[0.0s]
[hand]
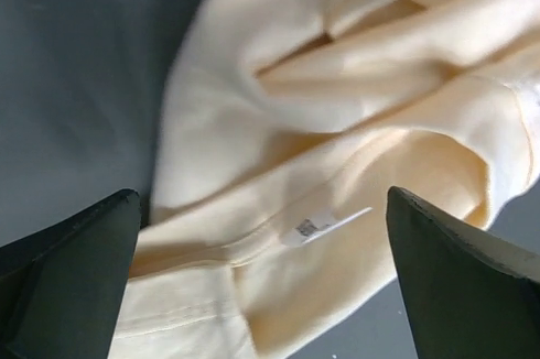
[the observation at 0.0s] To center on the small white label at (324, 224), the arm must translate right.
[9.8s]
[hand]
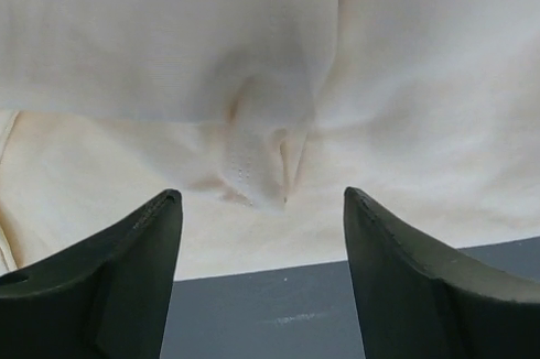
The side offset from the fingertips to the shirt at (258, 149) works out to 0.1 cm left.
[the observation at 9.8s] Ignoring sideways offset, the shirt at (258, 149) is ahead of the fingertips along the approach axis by 2.2 cm.
